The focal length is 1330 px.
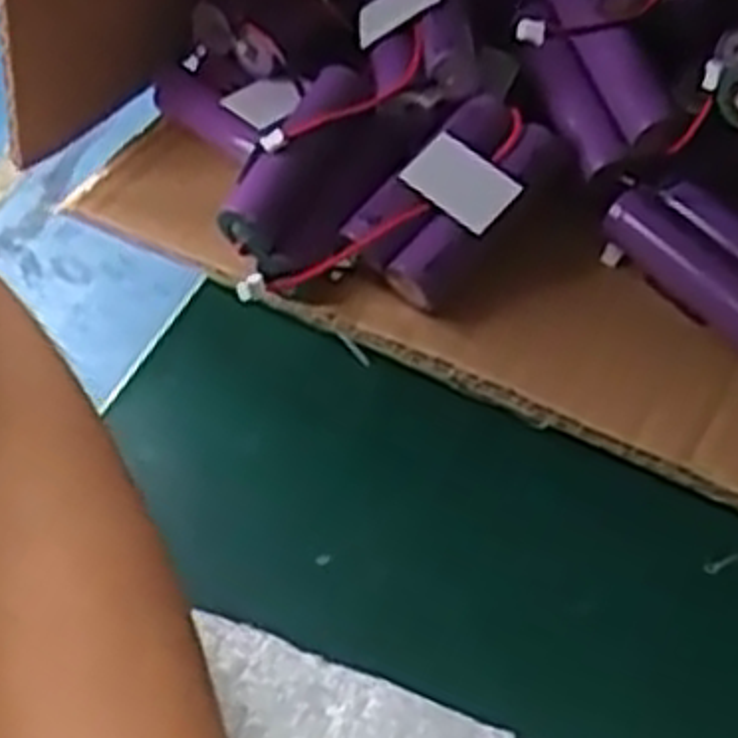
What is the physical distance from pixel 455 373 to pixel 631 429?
0.169 feet

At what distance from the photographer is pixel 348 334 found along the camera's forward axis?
1.259 ft

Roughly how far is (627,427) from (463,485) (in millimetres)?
49

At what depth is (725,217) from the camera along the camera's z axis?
388 millimetres

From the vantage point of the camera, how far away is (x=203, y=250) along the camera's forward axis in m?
0.400

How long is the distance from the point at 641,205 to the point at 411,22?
0.293 feet

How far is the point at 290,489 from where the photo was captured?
1.142ft

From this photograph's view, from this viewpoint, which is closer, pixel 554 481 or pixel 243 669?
pixel 243 669

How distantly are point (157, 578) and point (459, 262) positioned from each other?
14.9cm

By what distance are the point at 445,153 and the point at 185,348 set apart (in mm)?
94

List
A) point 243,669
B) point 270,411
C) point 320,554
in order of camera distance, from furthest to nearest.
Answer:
point 270,411 → point 320,554 → point 243,669

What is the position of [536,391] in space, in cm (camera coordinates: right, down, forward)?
(4.7, 0.6, 36.9)

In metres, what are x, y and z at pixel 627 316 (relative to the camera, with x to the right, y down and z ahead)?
(0.076, -0.015, 0.388)

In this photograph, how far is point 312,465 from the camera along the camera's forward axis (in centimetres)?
35.4

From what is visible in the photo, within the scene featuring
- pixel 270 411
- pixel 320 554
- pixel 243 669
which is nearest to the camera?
pixel 243 669

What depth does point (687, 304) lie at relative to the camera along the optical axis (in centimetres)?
38.7

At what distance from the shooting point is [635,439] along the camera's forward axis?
36.0cm

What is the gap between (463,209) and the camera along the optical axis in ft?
1.237

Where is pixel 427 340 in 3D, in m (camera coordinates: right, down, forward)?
(0.017, -0.008, 0.378)

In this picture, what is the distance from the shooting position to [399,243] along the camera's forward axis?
0.376m

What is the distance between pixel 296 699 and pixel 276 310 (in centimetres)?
13.3

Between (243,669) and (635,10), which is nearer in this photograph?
(243,669)

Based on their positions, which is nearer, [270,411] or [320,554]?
[320,554]
